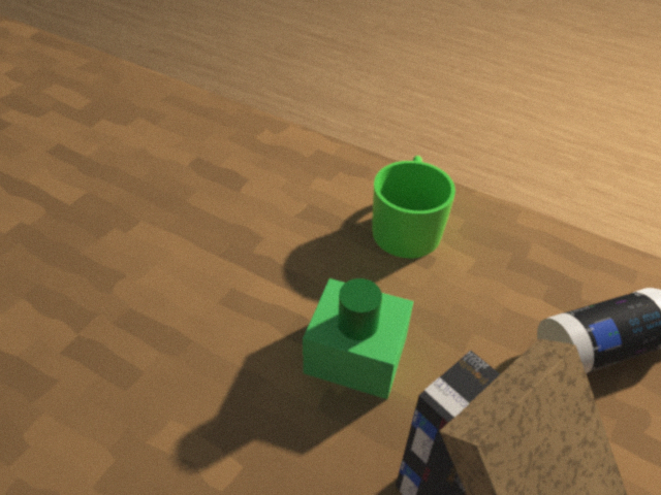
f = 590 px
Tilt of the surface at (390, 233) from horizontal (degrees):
86
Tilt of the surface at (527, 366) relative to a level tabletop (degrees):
38
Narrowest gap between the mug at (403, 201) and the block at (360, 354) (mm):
88
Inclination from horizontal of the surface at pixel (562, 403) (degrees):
52
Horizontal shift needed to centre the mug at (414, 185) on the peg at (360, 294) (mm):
163
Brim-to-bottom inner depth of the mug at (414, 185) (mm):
61
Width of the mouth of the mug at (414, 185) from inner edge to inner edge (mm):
70
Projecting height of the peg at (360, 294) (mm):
36
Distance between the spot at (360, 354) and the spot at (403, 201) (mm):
223
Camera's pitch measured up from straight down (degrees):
43
